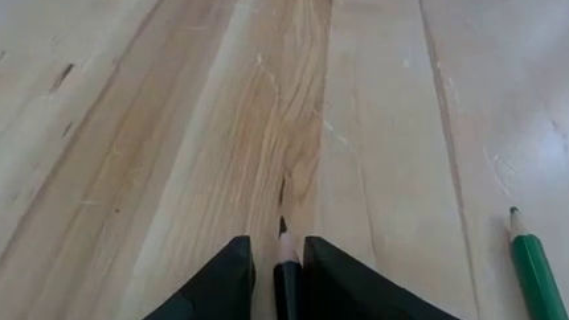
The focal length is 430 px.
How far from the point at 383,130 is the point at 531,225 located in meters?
0.054

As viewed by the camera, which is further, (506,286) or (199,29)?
(199,29)

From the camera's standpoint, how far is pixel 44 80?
13.9 cm

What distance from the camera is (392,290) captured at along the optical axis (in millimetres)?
76

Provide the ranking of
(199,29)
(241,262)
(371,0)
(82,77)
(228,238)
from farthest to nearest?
1. (371,0)
2. (199,29)
3. (82,77)
4. (228,238)
5. (241,262)

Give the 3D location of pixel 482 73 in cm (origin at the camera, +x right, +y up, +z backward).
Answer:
(8.0, 3.5, -18.8)

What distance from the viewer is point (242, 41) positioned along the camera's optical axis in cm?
17.5

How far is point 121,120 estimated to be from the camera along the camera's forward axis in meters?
0.137

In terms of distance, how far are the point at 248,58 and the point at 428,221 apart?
0.089m

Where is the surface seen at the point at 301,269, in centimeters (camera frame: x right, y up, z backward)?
(0.4, -2.9, -11.2)

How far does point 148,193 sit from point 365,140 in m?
0.075

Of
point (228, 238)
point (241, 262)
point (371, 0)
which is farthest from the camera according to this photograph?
point (371, 0)

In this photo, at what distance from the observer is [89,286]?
0.098m

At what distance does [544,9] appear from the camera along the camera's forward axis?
0.233m

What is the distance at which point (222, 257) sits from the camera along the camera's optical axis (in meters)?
0.089

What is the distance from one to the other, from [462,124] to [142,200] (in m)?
0.117

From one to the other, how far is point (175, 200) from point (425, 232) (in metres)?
0.073

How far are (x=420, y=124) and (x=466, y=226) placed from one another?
0.043 meters

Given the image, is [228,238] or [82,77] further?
[82,77]

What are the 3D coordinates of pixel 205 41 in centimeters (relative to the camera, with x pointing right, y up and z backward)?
(-3.2, 4.7, -17.1)

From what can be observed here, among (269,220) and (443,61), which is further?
(443,61)

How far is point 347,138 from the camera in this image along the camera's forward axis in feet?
0.491

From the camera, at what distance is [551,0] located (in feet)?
0.788
